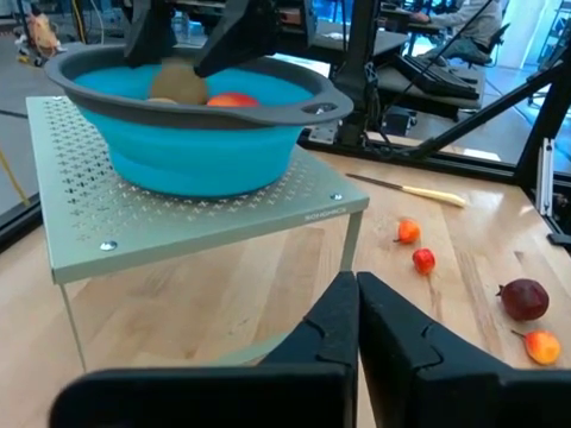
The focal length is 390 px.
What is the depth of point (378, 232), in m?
0.568
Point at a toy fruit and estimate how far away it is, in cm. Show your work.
Pixel: (524, 295)
Edge pixels: (504, 309), (544, 289)
Span in the image = √((544 - 504)² + (309 - 289)²) = 45 px
Real span ≈ 4.7 cm
Depth = focal length × real span / span in the image = 390 × 4.7 / 45 = 40.7 cm
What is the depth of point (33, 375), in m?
0.313
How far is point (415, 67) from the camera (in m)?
1.217
